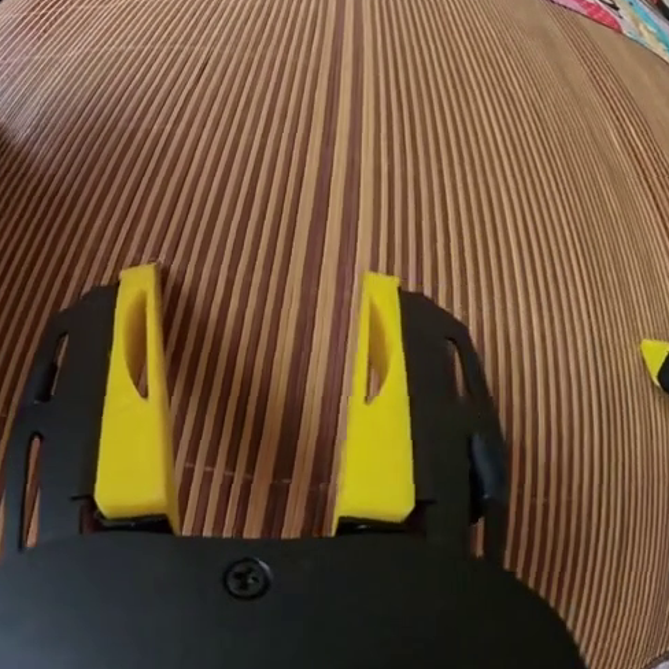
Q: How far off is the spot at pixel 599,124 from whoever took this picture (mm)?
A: The spot at pixel 599,124 sits about 274mm away.
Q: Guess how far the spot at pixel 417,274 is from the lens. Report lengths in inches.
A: About 6.5in.
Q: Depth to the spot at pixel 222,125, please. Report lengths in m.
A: Looks like 0.173m.
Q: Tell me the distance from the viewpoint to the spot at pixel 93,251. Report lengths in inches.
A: Somewhere near 5.4in.
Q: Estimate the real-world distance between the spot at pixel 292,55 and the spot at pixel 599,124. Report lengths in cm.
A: Approximately 27.9cm.
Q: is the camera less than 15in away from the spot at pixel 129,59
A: Yep
